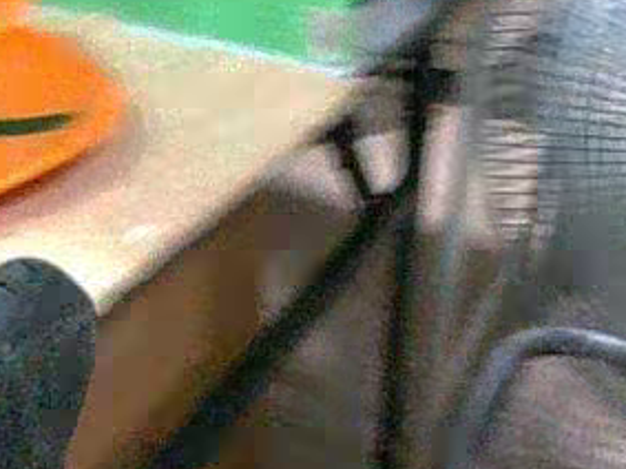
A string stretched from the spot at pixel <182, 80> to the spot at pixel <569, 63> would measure 192mm.
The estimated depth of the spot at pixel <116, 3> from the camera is 504mm.
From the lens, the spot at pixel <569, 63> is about 439mm away.
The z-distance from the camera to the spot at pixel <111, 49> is 478mm.
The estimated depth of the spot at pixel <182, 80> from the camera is 449mm.
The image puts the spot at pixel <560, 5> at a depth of 438mm.
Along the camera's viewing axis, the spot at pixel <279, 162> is 385mm out.
